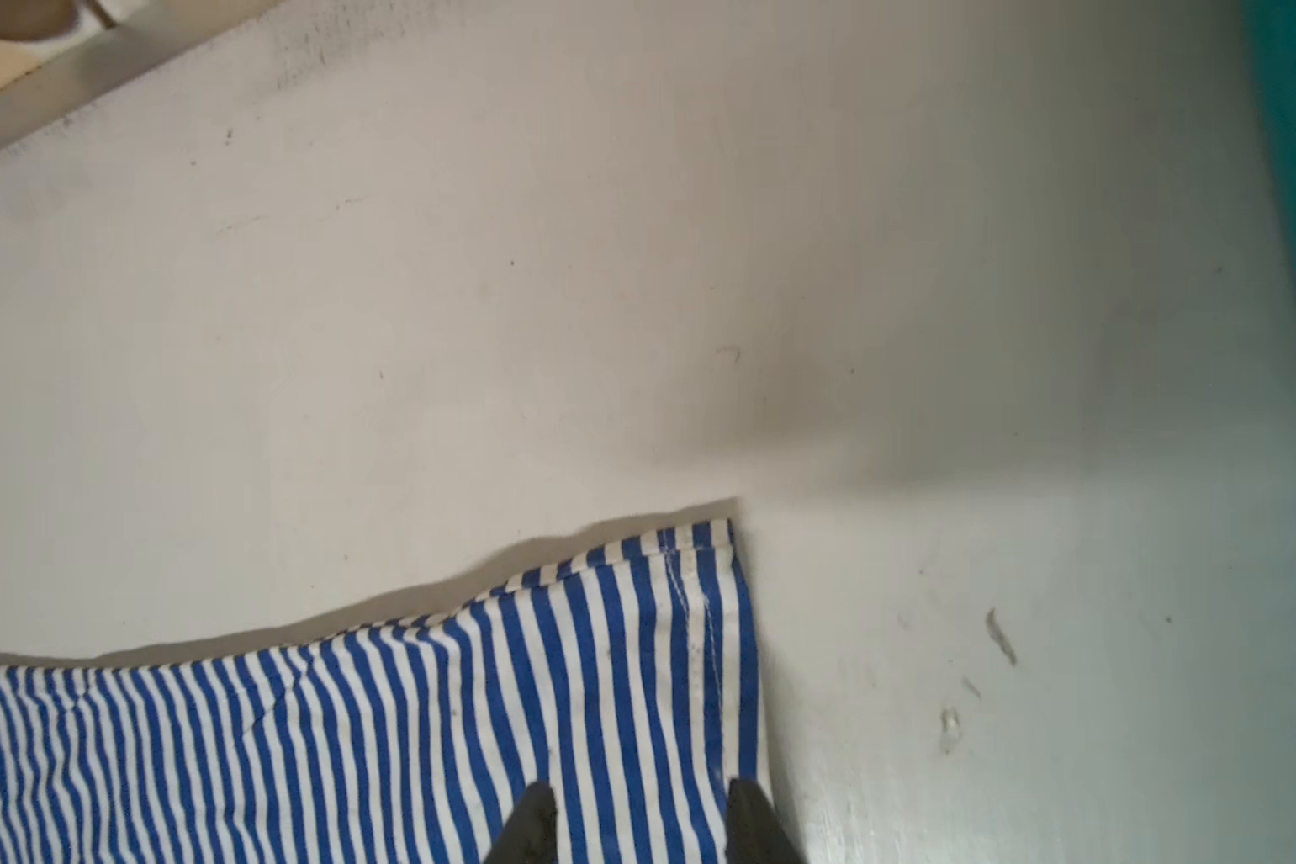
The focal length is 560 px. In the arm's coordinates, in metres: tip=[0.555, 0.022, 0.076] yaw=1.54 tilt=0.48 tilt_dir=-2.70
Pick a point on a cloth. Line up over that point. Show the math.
Cloth: at (336, 768)
Going straight down, the gripper lands at: (681, 684)
Gap right in the image ≈ -0.114 m
Gap up in the image ≈ -0.037 m
Image right, in the arm's axes = (cos(yaw), sin(yaw)) = (cos(1.54), sin(1.54)) = (0.031, 1.000)
Image up, in the arm's axes = (-sin(yaw), cos(yaw)) = (-1.000, 0.031)
Move = gap right × image right + gap up × image up = -0.114 × (0.031, 1.000) + (-0.037) × (-1.000, 0.031) = (0.033, -0.115) m
Target = tip + move = (0.555, 0.022) + (0.033, -0.115) = (0.588, -0.093) m
Length of the move = √(0.033² + (-0.115)²) = 0.120 m
Lined up to begin with (within 0.02 m)? 0.120 ≥ 0.02, so no
